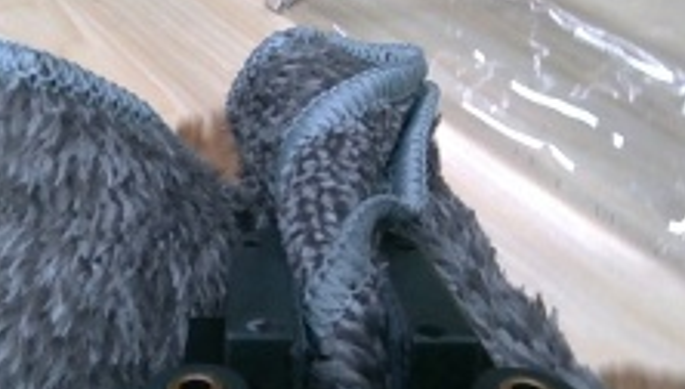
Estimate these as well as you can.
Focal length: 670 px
> The spot at x=229, y=288 — depth?
8.5 centimetres.
> distance from camera to the spot at x=44, y=94?
Maybe 12.7 centimetres.
> Give the depth of the spot at x=581, y=294 relative to the camera.
25.4 centimetres from the camera.
> What's the camera's distance to the spot at x=124, y=239?
I'd estimate 12.2 centimetres.
> Checking: how far is the spot at x=229, y=288 from the spot at x=473, y=273?
They're about 4.9 centimetres apart.
> Compute the depth of the spot at x=307, y=362 in camera coordinates.
The depth is 8.4 centimetres.
> Which one is closer up, the spot at x=473, y=273 or the spot at x=331, y=26?
The nearer one is the spot at x=473, y=273.
